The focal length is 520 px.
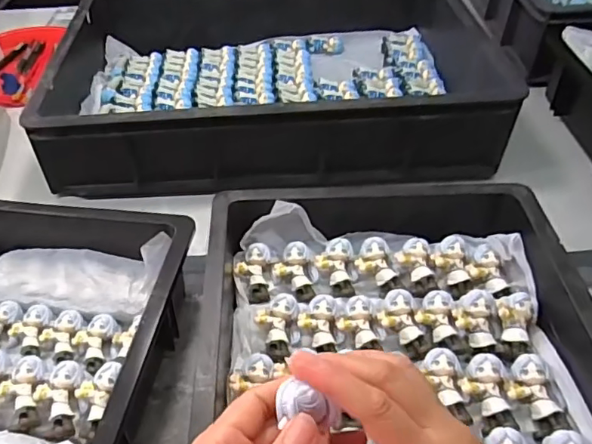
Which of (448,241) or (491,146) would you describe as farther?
(491,146)

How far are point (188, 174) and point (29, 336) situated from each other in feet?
0.88

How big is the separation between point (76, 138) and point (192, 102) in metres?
0.22

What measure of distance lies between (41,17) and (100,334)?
89.4 cm

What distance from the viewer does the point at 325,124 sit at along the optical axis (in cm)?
62.4

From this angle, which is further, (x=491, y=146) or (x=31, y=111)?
(x=491, y=146)

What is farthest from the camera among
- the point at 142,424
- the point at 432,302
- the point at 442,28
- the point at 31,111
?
the point at 442,28

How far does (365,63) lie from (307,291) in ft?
1.69

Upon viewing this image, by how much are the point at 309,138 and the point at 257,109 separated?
0.07 m

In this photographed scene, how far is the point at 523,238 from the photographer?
0.51 metres

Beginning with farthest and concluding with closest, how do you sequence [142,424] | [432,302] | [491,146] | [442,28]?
[442,28] > [491,146] > [432,302] > [142,424]

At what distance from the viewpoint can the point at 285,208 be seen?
0.51 meters

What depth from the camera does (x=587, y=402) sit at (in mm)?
421

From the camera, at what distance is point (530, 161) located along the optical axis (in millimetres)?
723

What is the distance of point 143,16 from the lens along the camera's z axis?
86.7 cm

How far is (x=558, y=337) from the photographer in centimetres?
46.7

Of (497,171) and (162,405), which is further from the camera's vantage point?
(497,171)

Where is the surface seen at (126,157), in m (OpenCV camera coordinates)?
(-0.206, -0.078, 0.613)

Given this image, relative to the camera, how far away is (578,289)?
0.45 metres

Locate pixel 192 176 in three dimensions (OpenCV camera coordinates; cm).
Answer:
(-13.1, -5.7, 64.5)

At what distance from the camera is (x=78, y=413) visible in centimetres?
41.1

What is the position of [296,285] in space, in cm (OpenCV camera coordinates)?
(-0.1, 6.3, 51.6)

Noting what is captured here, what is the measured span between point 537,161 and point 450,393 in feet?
1.33
